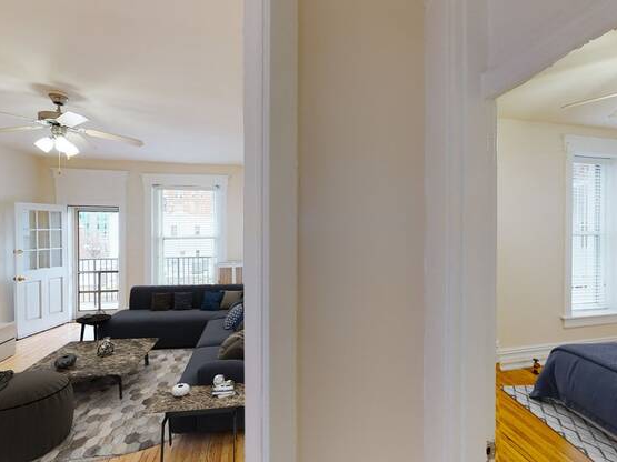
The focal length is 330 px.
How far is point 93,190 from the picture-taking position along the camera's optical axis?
212 inches

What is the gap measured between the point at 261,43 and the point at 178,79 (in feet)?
6.96

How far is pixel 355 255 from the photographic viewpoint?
761mm

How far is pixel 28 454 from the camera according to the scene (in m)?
2.13

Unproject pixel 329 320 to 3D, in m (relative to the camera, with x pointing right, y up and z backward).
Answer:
(0.05, -0.20, -0.75)

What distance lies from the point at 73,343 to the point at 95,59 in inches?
114

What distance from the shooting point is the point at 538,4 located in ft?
1.89

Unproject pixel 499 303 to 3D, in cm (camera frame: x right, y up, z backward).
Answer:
(198, -75, -330)

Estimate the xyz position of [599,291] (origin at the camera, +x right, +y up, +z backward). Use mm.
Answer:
(3415, -710, -3696)

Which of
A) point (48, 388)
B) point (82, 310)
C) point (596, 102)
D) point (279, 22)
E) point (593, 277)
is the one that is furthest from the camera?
point (82, 310)

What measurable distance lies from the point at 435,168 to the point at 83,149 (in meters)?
5.32

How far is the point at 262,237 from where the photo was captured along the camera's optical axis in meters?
0.70

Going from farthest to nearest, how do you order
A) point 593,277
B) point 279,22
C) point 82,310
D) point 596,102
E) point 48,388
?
point 82,310 > point 593,277 > point 596,102 > point 48,388 > point 279,22

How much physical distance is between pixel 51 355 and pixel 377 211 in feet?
13.1

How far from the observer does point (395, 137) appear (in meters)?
0.78

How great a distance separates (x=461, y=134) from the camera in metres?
0.70

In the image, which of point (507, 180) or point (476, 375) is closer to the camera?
point (476, 375)

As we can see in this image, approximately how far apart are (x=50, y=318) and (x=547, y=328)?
651 cm

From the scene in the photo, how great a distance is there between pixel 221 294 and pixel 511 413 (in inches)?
143

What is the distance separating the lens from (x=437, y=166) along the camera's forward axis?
748 mm

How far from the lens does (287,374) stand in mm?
692

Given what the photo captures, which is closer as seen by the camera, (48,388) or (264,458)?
(264,458)

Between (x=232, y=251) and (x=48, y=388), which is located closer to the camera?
(x=48, y=388)
